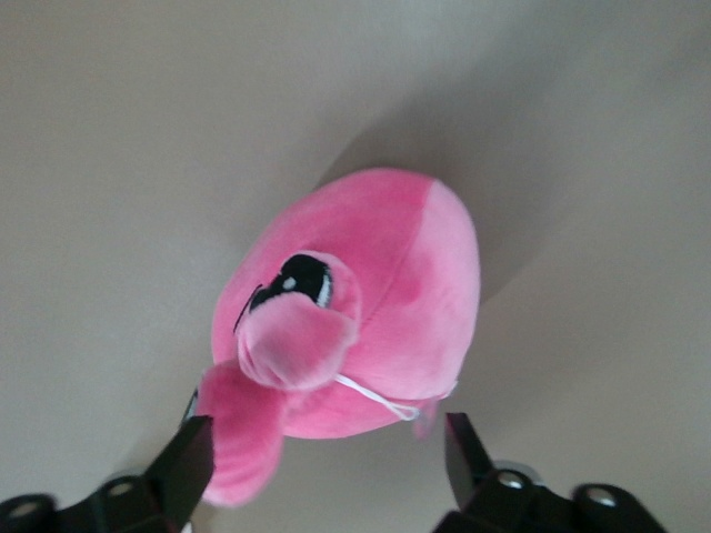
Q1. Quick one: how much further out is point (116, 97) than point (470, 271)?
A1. 2.8 in

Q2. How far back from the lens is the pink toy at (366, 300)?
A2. 7.5 in

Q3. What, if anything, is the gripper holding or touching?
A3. The left finger appears to be touching or overlapping the lower part of the pink plush toy, but the toy isn't clearly gripped between both fingers.

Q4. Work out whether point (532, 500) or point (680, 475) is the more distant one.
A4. point (680, 475)

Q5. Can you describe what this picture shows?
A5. A pink plush toy with a black-and-white eye and a thin white string lies on a plain pale grey surface, with two black gripper fingers at the bottom of the view.

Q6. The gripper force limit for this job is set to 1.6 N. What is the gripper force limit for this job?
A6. 1.6 N

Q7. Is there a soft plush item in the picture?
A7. Yes, there is.

